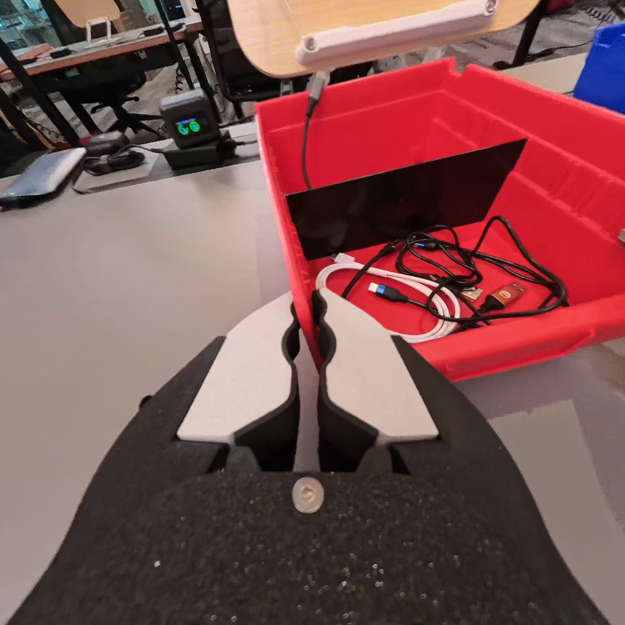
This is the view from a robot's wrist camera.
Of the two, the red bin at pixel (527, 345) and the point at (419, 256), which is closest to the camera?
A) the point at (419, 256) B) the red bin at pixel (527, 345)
B
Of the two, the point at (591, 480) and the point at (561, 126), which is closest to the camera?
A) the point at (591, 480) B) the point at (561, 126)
A
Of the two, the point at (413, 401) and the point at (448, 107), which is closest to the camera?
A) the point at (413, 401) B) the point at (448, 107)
A
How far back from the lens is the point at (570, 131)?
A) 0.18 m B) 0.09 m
A
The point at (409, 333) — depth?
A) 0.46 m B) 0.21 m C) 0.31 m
B
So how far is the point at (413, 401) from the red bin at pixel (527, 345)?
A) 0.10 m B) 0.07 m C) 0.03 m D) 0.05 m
A
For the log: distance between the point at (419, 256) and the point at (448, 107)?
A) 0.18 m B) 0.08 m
A
